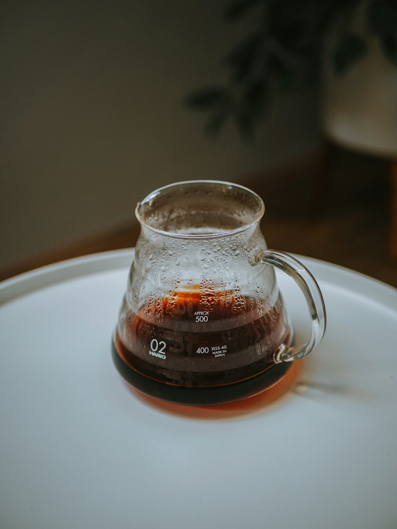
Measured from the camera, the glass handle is 50 cm away.
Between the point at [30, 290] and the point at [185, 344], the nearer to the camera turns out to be the point at [185, 344].
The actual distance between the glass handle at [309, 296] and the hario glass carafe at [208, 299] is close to 7 cm.
